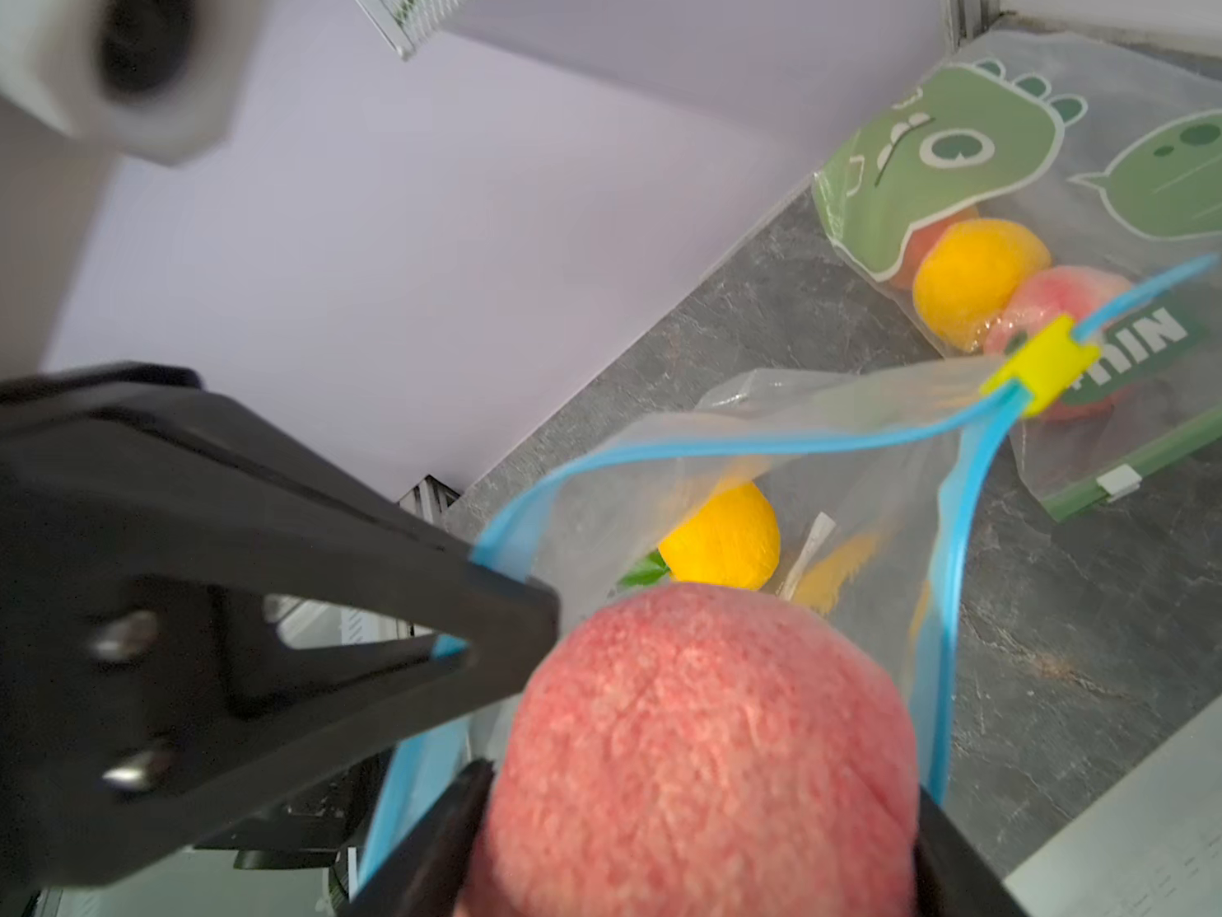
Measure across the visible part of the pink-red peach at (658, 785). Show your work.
Real size ~ 5.8 cm
Edges: (495, 785), (918, 785)
Size in the image = 918 - 495 = 423 px
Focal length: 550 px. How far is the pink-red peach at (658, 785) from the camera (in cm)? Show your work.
Distance = focal length * real size / size in the image = 550 * 5.8 / 423 = 7.5 cm
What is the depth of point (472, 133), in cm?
45.3
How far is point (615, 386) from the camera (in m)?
0.541
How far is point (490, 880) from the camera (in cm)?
7.2
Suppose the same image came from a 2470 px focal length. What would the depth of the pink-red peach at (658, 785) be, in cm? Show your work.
Distance = focal length * real size / size in the image = 2470 * 5.8 / 423 = 33.9 cm
